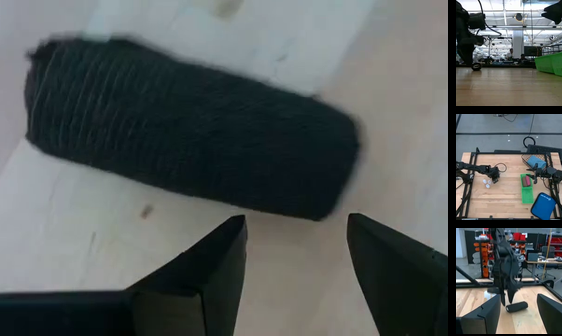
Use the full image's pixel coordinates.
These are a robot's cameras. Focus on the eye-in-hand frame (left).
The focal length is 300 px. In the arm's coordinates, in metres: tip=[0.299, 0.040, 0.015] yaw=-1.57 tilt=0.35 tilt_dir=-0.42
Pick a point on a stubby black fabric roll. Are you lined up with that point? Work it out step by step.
Stubby black fabric roll: at (189, 140)
Spot straight below the gripper: (291, 218)
Gap right in the image ~ -0.038 m
Gap up in the image ~ 0.031 m
Image right, in the arm's axes = (cos(yaw), sin(yaw)) = (cos(-1.57), sin(-1.57)) = (0.001, -1.000)
Image up, in the arm's axes = (-sin(yaw), cos(yaw)) = (1.000, 0.001)
Move = gap right * image right + gap up * image up = -0.038 * (0.001, -1.000) + 0.031 * (1.000, 0.001) = (0.031, 0.038) m
Target = tip + move = (0.299, 0.040) + (0.031, 0.038) = (0.330, 0.078) m
Length of the move = sqrt(0.031**2 + 0.038**2) = 0.049 m
Lined up (within 0.02 m)? 0.049 >= 0.02, so no
